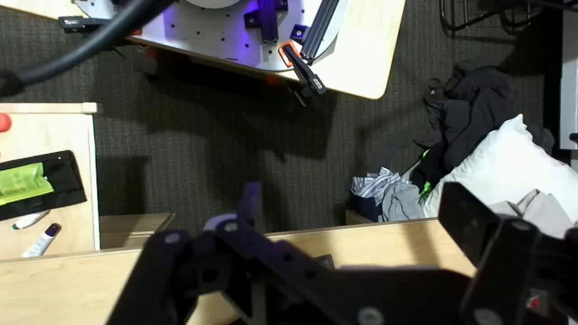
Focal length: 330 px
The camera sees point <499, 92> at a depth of 139 cm.
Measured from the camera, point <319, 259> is 65 cm away.
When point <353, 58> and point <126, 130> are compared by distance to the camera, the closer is point <353, 58>.
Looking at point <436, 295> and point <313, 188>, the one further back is point <313, 188>.
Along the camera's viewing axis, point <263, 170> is 141 cm out.
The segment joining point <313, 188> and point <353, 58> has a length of 86 cm.
